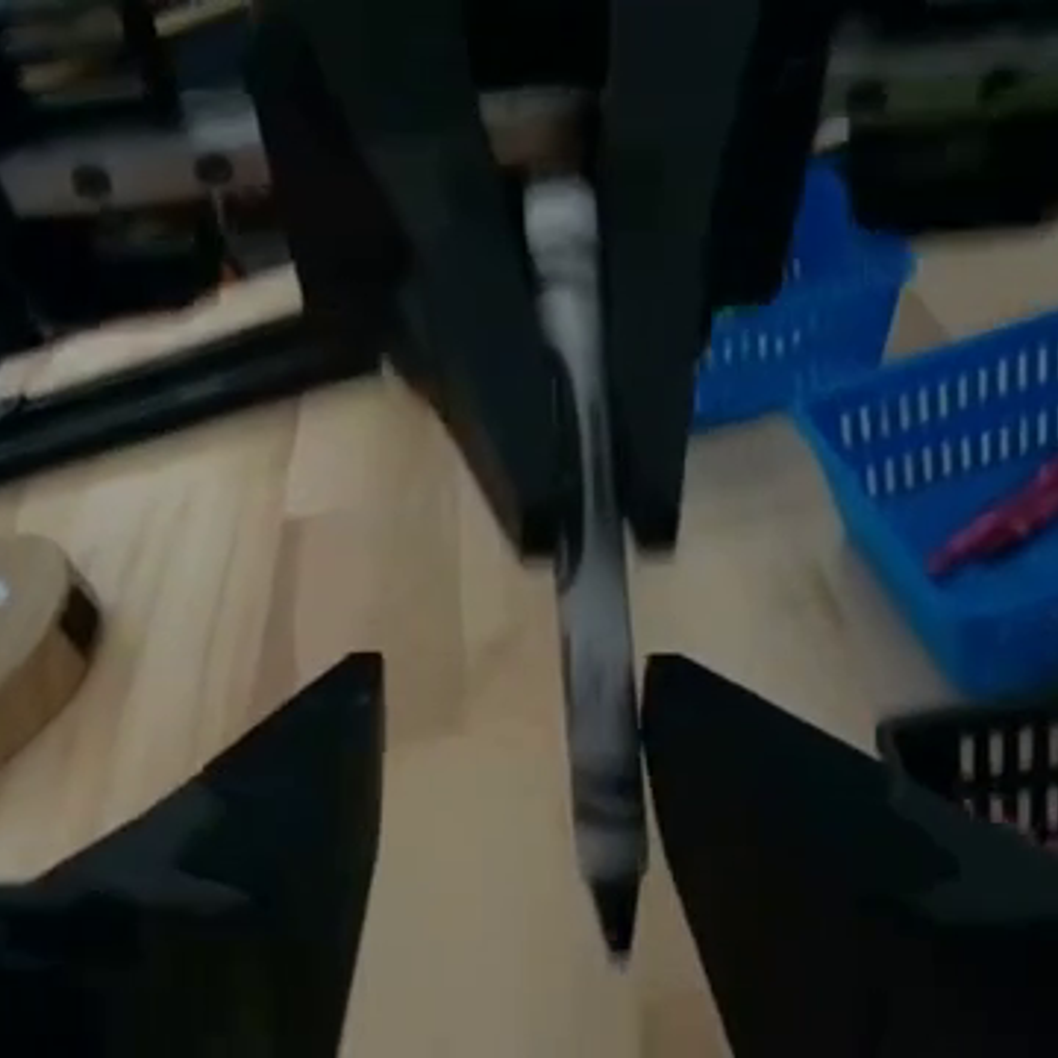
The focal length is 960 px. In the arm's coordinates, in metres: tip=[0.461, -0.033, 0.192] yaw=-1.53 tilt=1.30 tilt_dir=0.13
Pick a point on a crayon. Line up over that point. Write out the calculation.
Crayon: pixel (583, 559)
Spot straight below the gripper: below the picture
Gap right in the picture ~ 0.011 m
Gap up in the picture ~ 0.004 m
Picture right, in the arm's axes = (cos(yaw), sin(yaw)) = (cos(-1.53), sin(-1.53)) = (0.041, -0.999)
Picture up, in the arm's axes = (-sin(yaw), cos(yaw)) = (0.999, 0.041)
Move = gap right * picture right + gap up * picture up = 0.011 * (0.041, -0.999) + 0.004 * (0.999, 0.041) = (0.004, -0.011) m
Target = tip + move = (0.461, -0.033) + (0.004, -0.011) = (0.465, -0.044) m
Distance to move = sqrt(0.004**2 + (-0.011)**2) = 0.012 m
Lined up before the move (within 0.02 m)? 0.012 < 0.02, so yes
